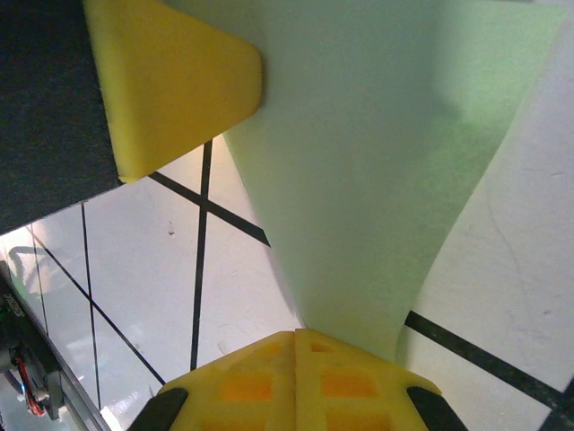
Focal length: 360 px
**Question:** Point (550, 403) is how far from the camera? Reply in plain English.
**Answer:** Roughly 0.061 meters.

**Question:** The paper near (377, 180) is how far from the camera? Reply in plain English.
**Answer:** Roughly 0.074 meters.

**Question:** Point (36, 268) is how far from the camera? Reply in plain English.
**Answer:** Roughly 0.282 meters.

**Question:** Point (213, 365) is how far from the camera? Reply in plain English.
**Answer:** Roughly 0.072 meters.

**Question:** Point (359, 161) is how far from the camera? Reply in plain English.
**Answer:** Roughly 0.075 meters.

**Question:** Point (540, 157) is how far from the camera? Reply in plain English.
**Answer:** Roughly 0.055 meters.

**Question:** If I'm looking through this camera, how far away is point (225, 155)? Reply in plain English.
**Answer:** It's about 0.103 meters away.

